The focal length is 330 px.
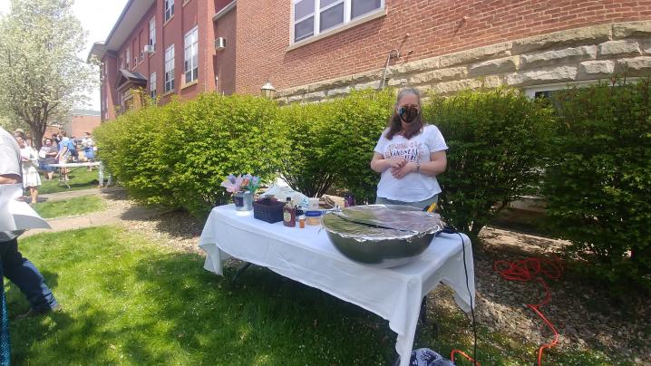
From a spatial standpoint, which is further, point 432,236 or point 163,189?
point 163,189

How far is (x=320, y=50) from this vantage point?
29.6 feet

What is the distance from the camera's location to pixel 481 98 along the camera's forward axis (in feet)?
13.2

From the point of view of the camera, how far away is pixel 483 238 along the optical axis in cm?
462

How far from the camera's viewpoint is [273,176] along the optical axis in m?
5.24

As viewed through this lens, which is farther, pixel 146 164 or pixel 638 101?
pixel 146 164

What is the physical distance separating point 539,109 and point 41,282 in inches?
204

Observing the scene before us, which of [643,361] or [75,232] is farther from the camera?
[75,232]

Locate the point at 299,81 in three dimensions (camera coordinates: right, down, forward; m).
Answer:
(-0.77, -3.00, 9.74)

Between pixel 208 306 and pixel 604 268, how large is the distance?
11.7ft

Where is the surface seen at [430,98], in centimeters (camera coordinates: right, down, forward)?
(194, -157, 610)

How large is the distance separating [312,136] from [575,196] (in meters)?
3.70

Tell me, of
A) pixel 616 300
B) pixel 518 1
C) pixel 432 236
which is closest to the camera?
pixel 432 236

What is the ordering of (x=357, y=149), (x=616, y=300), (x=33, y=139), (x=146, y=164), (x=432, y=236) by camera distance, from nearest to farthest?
(x=432, y=236), (x=616, y=300), (x=357, y=149), (x=146, y=164), (x=33, y=139)

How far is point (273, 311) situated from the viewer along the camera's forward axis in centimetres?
297

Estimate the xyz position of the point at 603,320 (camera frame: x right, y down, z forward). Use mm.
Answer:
(2460, 1216, 2910)

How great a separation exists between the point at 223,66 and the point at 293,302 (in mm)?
13355

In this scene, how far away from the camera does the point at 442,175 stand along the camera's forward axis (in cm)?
393

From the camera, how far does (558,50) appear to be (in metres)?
5.00

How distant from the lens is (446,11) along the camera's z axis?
631 centimetres

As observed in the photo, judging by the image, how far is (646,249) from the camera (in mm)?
2678

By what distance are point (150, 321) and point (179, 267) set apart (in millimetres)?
1211

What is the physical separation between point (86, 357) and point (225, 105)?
364 cm
